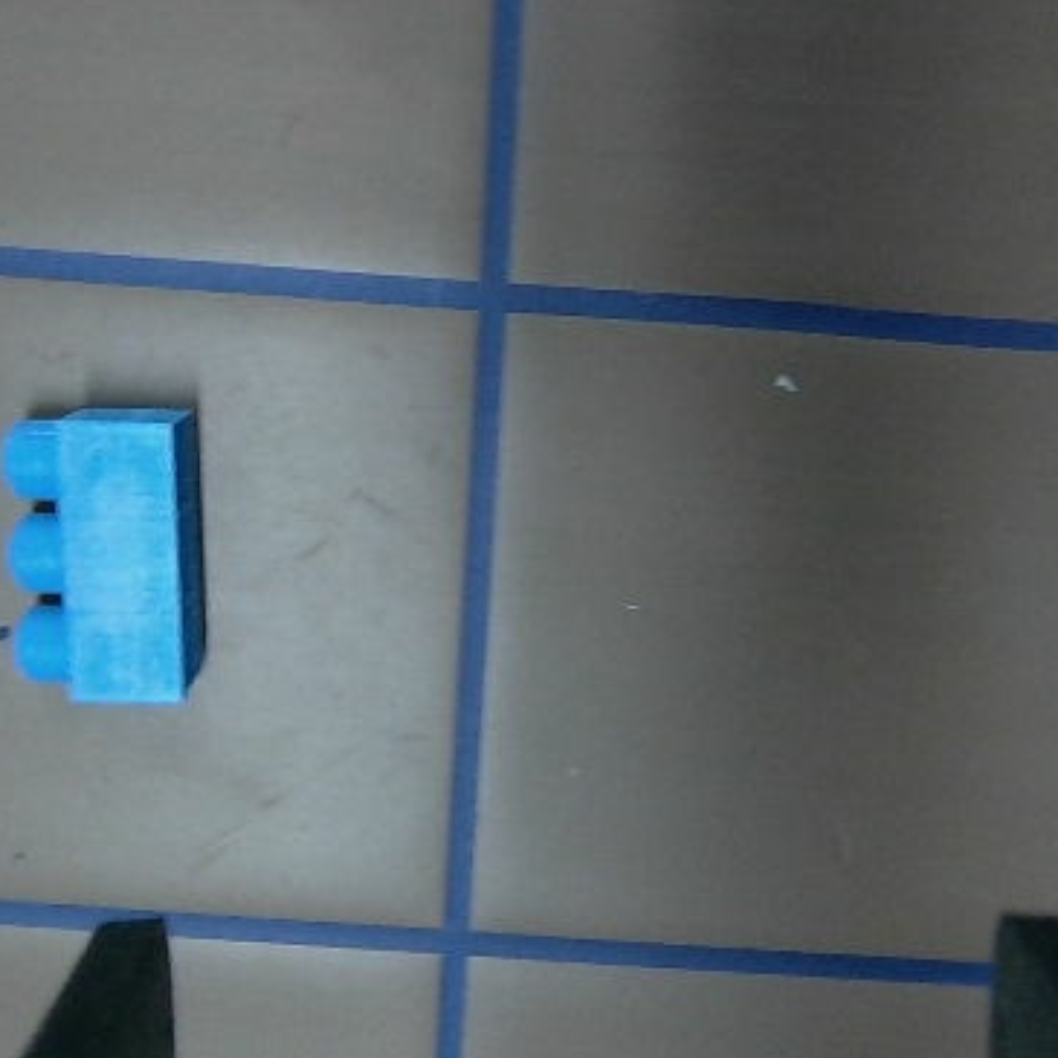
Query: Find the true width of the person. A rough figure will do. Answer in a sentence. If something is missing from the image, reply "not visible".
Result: not visible
